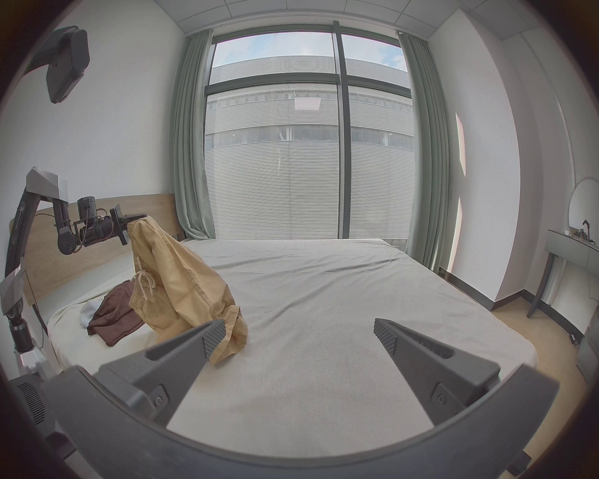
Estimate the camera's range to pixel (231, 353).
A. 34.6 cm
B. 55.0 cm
A

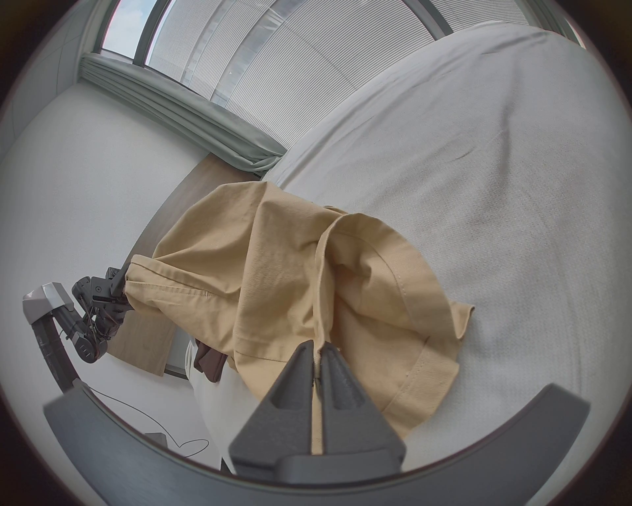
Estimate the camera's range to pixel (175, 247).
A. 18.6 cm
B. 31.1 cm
A

